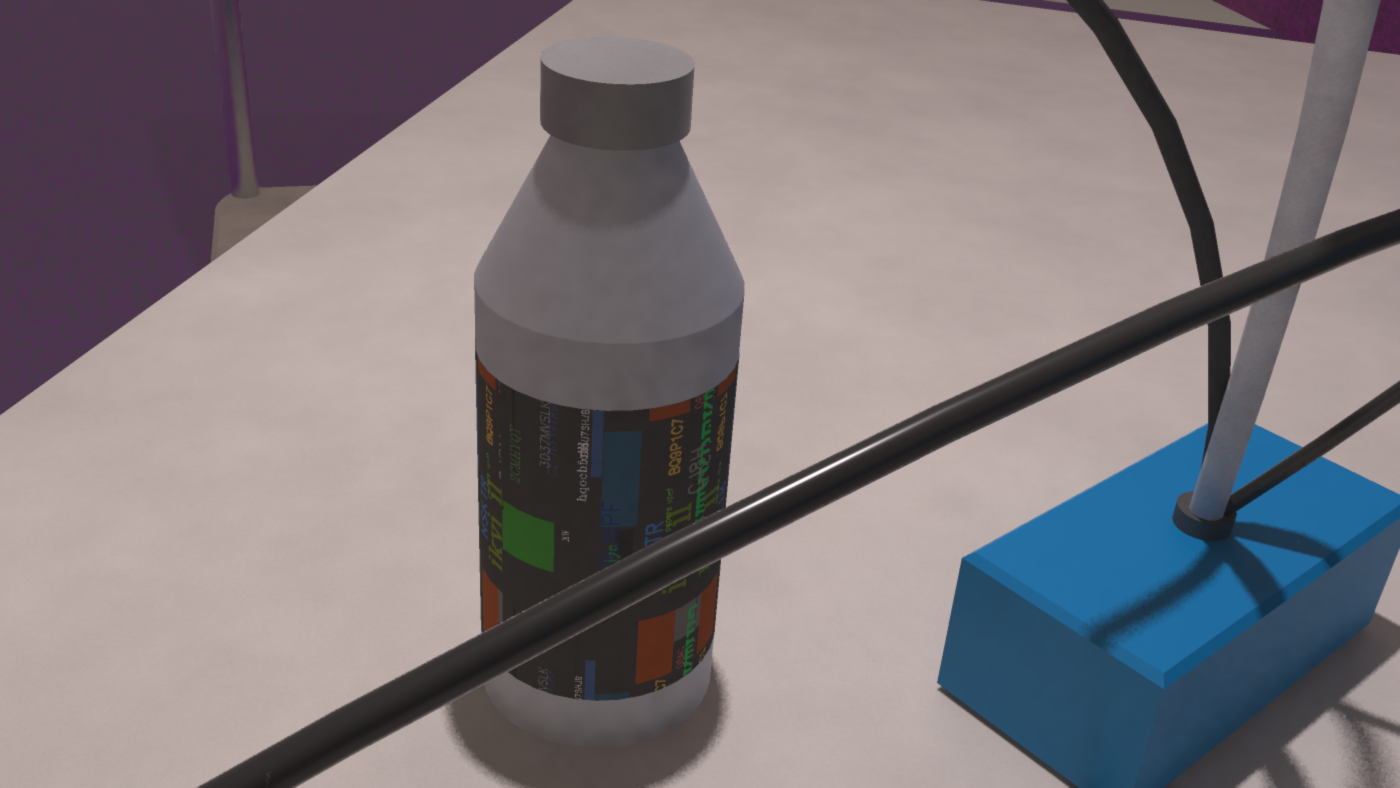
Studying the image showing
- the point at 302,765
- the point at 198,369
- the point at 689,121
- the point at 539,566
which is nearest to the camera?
the point at 302,765

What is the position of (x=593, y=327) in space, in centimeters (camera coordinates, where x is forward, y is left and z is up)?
(27.0, 2.1, 1.3)

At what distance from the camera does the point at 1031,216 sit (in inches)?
24.42

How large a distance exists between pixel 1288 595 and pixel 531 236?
0.19 metres

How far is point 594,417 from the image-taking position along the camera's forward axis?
27.9 centimetres

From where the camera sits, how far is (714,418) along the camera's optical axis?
0.29 meters

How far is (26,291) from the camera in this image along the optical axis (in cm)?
220.9

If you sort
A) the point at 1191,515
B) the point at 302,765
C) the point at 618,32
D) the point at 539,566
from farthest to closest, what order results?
the point at 618,32
the point at 1191,515
the point at 539,566
the point at 302,765

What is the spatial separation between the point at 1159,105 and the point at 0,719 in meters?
0.29

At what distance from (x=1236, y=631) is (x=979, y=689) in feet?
0.20

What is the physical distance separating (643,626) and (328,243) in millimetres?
297

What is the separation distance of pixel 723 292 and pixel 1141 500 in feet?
0.44

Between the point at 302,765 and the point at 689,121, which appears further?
the point at 689,121

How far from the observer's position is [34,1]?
354.1 cm

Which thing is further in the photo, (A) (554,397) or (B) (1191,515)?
(B) (1191,515)

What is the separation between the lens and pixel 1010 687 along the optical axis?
330mm

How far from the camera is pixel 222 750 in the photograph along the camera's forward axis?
1.042 feet

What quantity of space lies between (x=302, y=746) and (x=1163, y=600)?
0.24 m

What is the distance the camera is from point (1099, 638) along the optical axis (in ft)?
1.00

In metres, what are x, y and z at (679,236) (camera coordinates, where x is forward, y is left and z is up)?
(0.275, 0.004, 0.031)

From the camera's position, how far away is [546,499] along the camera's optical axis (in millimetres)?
292

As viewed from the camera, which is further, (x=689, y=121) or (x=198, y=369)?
(x=198, y=369)

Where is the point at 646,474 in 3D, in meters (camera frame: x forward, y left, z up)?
(0.288, 0.011, -0.017)
